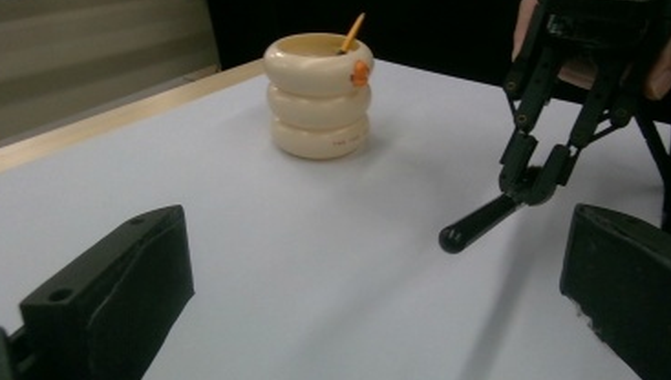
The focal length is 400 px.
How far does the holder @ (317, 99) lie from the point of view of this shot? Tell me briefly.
Close to 35.2 cm.

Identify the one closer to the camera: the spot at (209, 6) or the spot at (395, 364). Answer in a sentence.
The closer one is the spot at (395, 364).

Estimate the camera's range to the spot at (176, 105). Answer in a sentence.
I'd estimate 53.8 cm.

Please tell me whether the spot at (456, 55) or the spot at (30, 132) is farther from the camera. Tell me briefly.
the spot at (30, 132)

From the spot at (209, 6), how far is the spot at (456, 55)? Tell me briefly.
Straight line: 87.0 cm.

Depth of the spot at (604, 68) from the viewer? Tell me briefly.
About 21.8 cm.

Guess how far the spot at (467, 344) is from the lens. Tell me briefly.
Estimated at 22.8 cm.

